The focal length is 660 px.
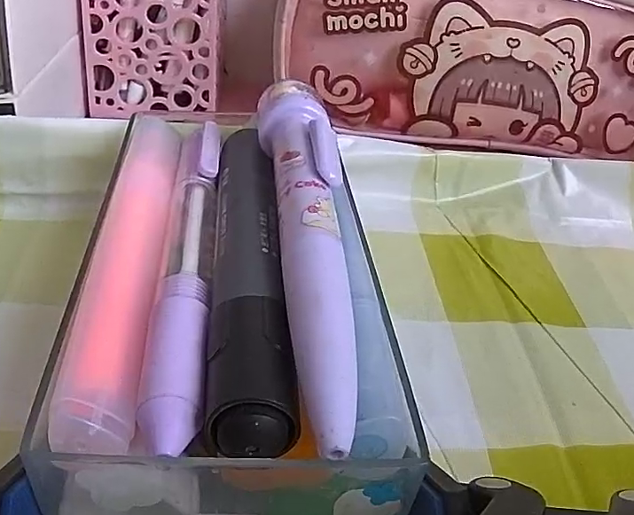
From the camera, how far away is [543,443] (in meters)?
0.178

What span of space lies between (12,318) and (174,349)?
0.097 m

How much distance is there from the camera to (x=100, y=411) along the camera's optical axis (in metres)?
0.117

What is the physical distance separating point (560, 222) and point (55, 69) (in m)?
0.238

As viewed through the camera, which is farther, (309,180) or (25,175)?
(25,175)

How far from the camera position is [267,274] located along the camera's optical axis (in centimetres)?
15.0

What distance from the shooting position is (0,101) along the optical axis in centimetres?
23.0

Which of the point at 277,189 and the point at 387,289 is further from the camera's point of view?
the point at 387,289

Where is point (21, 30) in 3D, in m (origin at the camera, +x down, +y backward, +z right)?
(-0.091, -0.230, -0.112)

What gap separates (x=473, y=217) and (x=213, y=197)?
0.129 metres

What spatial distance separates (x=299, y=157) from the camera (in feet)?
0.602

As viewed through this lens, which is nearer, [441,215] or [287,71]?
[441,215]

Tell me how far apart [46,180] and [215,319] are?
14.3cm

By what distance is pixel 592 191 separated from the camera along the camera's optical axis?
0.294 meters

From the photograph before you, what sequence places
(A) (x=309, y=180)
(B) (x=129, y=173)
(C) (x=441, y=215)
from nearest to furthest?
(A) (x=309, y=180)
(B) (x=129, y=173)
(C) (x=441, y=215)

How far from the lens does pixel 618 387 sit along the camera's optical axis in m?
0.201

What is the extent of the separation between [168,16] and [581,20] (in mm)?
204

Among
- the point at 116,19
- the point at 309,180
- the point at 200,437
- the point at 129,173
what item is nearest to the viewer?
the point at 200,437

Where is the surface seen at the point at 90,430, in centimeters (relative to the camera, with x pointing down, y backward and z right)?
(3.1, -11.3, -4.1)

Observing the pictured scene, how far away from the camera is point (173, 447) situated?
11.4 cm

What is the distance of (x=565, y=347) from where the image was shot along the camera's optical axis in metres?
0.216

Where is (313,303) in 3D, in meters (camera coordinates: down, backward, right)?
(0.009, -0.133, -0.001)

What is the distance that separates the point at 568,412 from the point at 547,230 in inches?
4.35
